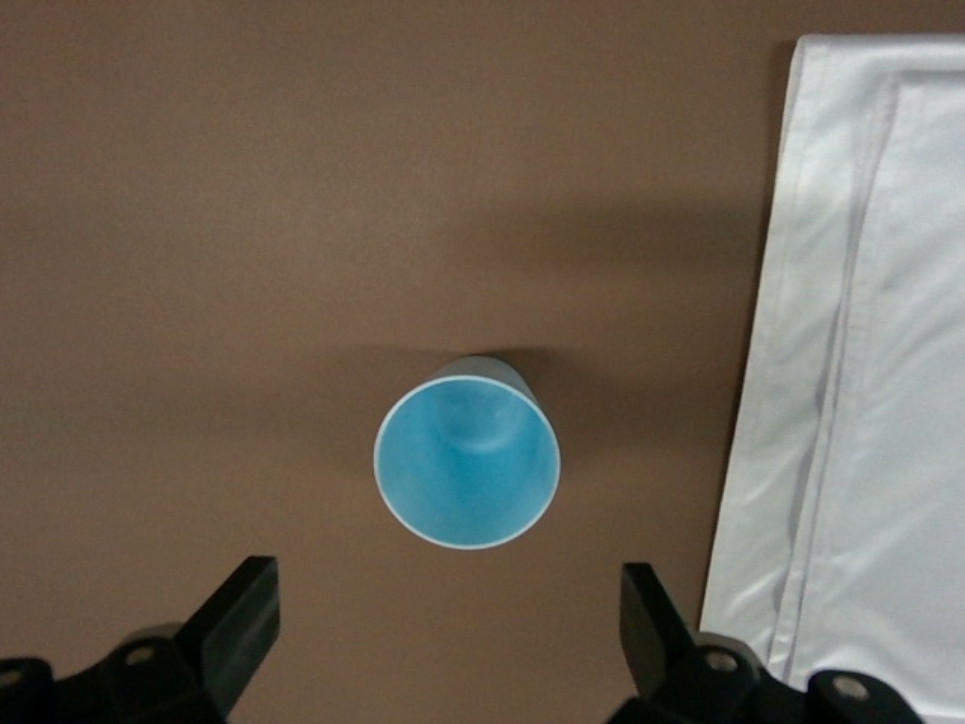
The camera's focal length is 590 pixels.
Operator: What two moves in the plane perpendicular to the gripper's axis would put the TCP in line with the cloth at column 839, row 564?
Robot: right 209 mm, down 63 mm
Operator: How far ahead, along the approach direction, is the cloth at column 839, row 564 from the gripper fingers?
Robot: ~159 mm
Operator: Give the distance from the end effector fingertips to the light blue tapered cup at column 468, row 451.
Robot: ~158 mm
